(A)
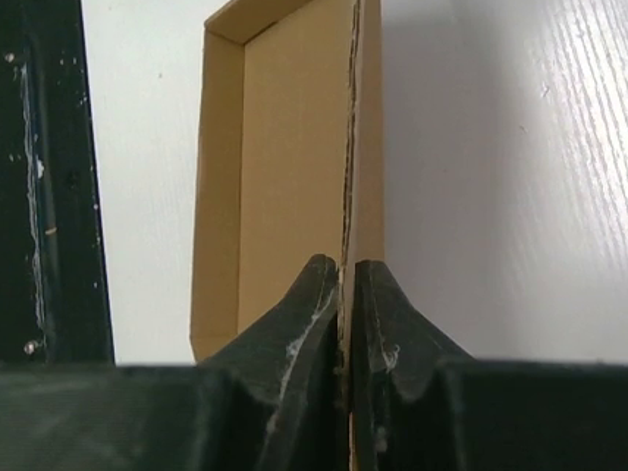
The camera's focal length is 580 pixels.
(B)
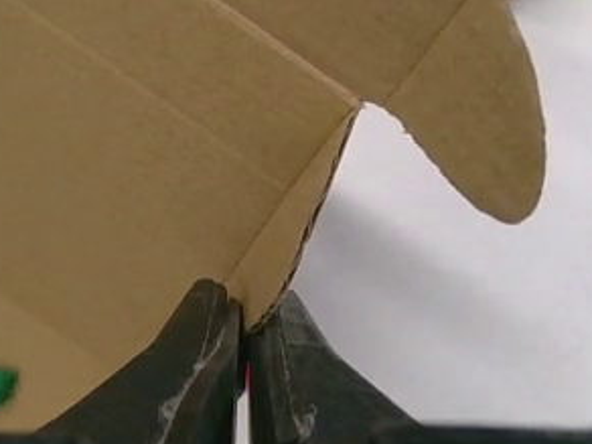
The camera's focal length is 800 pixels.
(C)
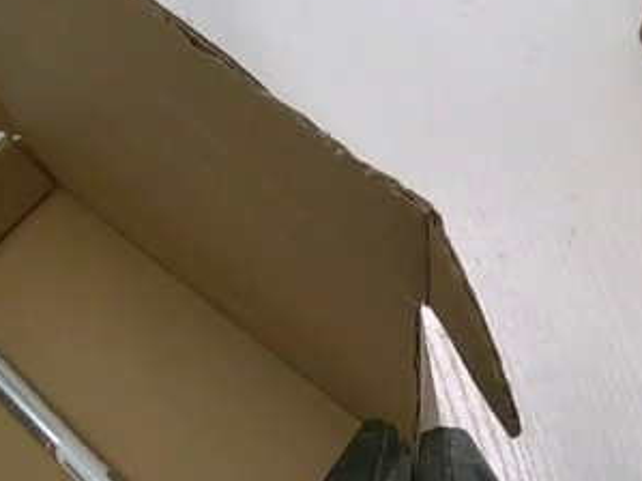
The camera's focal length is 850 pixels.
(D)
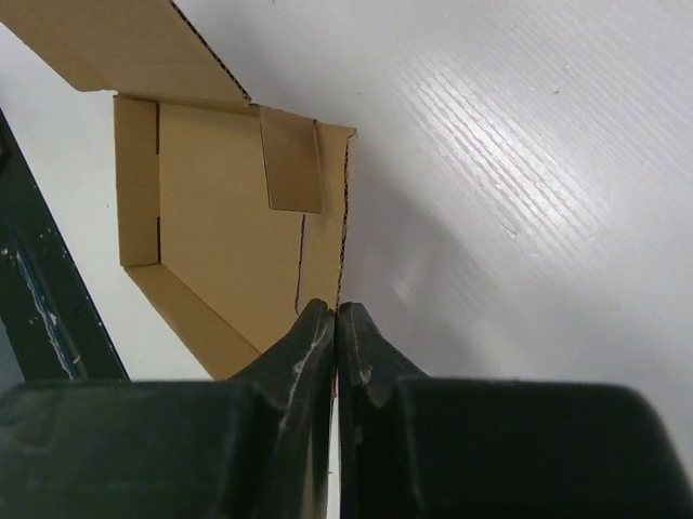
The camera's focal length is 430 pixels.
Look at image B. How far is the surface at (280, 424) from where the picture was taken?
8.3 cm.

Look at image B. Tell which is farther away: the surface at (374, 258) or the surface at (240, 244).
The surface at (374, 258).

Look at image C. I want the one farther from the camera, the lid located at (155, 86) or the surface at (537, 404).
The surface at (537, 404).

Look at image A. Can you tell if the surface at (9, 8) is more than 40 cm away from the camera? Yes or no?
Yes.

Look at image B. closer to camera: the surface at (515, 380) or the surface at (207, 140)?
The surface at (207, 140).

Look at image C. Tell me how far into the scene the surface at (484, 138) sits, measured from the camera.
32.3 cm.

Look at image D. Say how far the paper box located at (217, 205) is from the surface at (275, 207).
11.9 cm.

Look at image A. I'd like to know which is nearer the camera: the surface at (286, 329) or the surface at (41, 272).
The surface at (286, 329).

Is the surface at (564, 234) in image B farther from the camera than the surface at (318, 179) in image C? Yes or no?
Yes.

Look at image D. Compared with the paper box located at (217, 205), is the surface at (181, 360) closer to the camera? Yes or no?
No.

